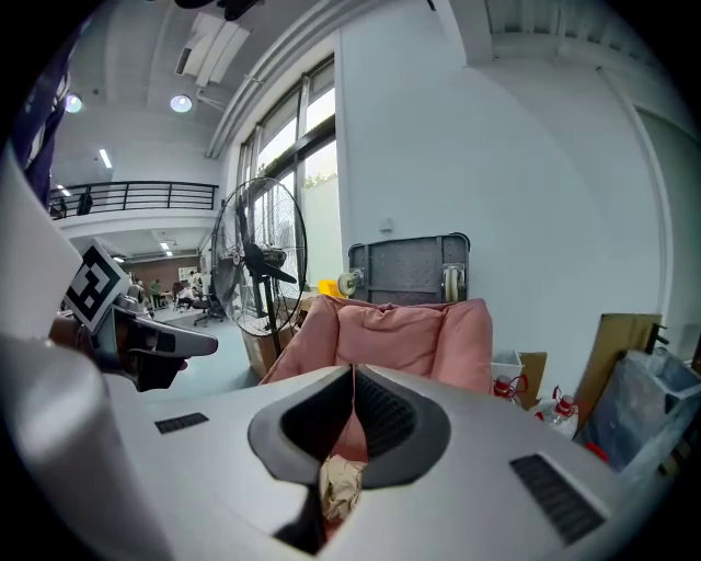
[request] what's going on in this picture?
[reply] a gripper points at a pink padded seat in a bright, high-ceilinged workspace, with a big fan by tall windows, a folded cart against the wall and people in the background.
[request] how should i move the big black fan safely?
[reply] unplug it, then hold the stand
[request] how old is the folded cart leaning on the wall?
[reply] i can't tell its age from a photo.
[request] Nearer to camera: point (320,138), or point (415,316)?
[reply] point (415,316)
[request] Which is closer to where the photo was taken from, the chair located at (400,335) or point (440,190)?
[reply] chair located at (400,335)
